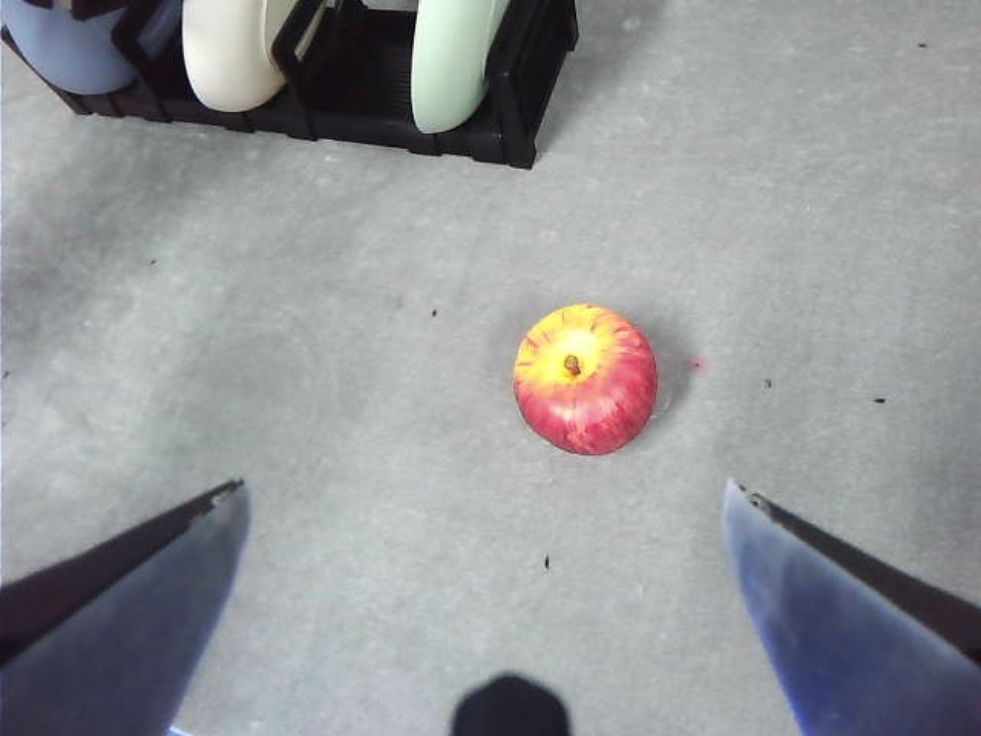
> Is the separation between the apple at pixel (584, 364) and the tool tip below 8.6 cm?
No
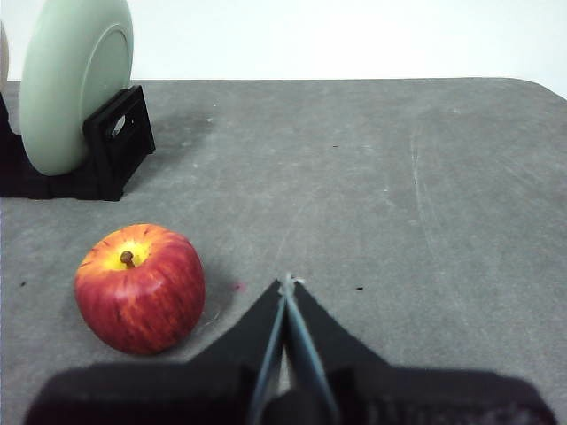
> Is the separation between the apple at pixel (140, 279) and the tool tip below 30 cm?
Yes
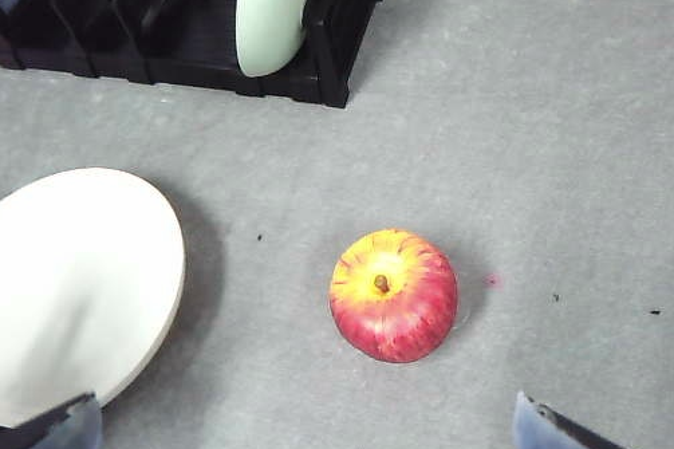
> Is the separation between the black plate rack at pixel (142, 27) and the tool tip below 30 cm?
No
